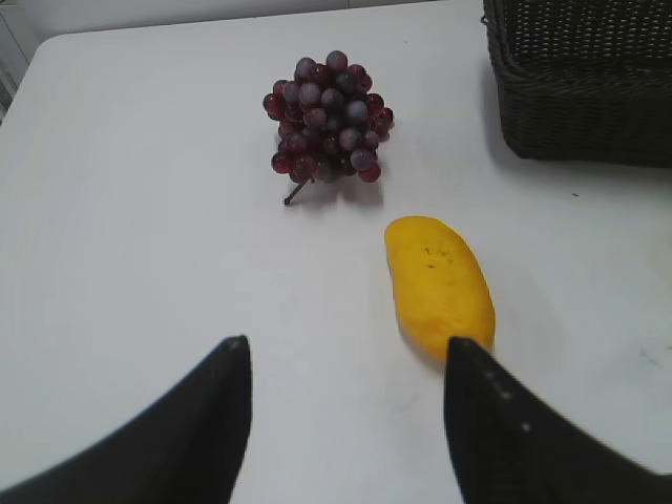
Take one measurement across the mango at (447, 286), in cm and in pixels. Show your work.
Physical size ≈ 6.1 cm
Endpoints: (393, 302), (484, 276)
Size in pixels = √((484 - 393)² + (302 - 276)²) = 95 px
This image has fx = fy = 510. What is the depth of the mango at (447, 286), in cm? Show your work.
Depth = focal length · physical size / size in pixels = 510 · 6.1 / 95 = 32.7 cm
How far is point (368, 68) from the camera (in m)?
0.539
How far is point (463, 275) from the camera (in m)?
0.326
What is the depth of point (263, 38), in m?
0.579
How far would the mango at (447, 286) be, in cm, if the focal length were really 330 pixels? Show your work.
Depth = focal length · physical size / size in pixels = 330 · 6.1 / 95 = 21.2 cm
